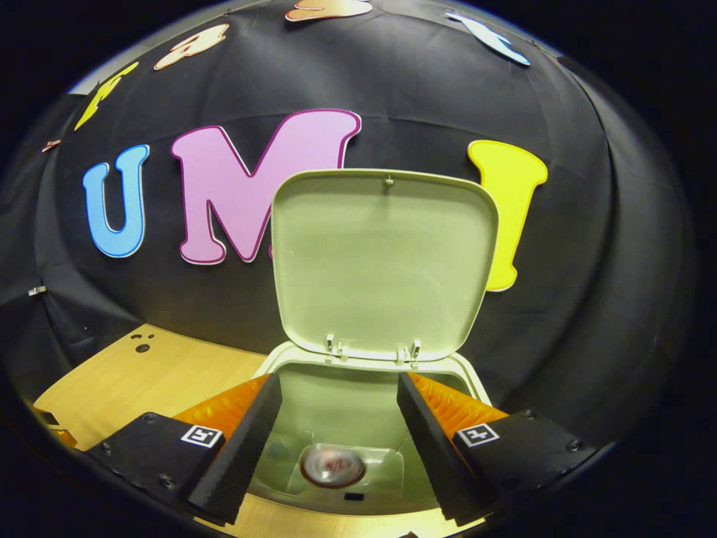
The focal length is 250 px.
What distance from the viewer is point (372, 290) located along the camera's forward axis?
0.691 ft

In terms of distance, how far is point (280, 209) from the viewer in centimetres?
18.9

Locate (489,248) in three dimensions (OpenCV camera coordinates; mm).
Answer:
(115, -21, 187)

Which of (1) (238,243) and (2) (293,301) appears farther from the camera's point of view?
(1) (238,243)

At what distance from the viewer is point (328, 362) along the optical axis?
0.233 metres

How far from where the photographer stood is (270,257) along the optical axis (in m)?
0.409

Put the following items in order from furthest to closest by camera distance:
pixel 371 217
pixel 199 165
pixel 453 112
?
pixel 199 165
pixel 453 112
pixel 371 217

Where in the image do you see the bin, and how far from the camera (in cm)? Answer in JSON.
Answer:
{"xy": [376, 388], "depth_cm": 26.7}

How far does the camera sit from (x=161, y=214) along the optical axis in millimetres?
362

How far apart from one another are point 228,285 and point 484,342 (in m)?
0.601

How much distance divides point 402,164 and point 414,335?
0.274 meters

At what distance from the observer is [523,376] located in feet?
1.750

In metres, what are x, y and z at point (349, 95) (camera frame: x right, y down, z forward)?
(-0.005, -0.310, 0.280)

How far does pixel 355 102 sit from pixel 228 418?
0.430 metres

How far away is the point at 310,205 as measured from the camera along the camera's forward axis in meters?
0.186

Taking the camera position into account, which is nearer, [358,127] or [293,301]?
[293,301]

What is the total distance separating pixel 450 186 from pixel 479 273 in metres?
0.089

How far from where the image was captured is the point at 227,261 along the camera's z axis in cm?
41.7
